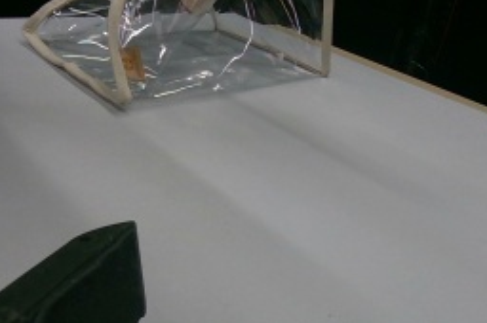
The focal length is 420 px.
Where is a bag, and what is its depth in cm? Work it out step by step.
Location: (149, 40)
Edge pixels: (33, 45), (330, 45)
Span in pixels = 330 − 33 = 297 px
Physical span ≈ 30.0 cm
Distance = focal length × physical span ÷ span in pixels = 420 × 30.0 ÷ 297 = 42.4 cm
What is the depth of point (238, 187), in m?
0.27
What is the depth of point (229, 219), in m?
0.24
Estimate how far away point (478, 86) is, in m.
1.66
